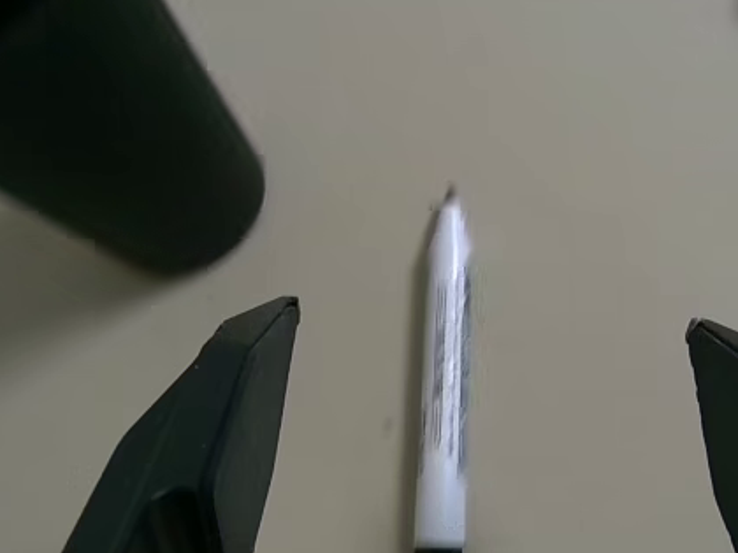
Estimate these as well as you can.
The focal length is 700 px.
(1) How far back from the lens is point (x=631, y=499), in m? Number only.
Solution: 0.184
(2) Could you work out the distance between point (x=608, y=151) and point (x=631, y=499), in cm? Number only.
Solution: 11.0
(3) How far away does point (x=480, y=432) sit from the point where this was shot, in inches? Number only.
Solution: 7.9
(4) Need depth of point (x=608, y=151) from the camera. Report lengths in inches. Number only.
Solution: 8.7
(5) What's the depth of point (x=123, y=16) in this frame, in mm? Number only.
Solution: 149
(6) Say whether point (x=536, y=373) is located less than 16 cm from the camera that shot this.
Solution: No.
